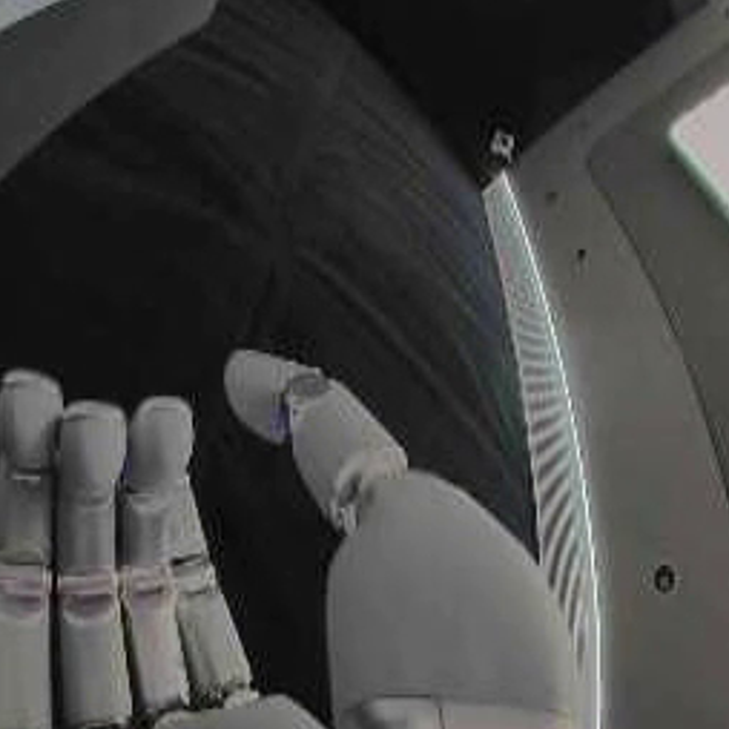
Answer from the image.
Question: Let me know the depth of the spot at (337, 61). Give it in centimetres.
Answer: 209 cm

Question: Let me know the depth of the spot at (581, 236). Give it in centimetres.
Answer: 258 cm

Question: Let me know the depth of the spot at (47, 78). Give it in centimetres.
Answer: 26 cm

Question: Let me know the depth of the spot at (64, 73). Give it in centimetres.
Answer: 28 cm

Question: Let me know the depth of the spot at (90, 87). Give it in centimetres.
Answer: 35 cm

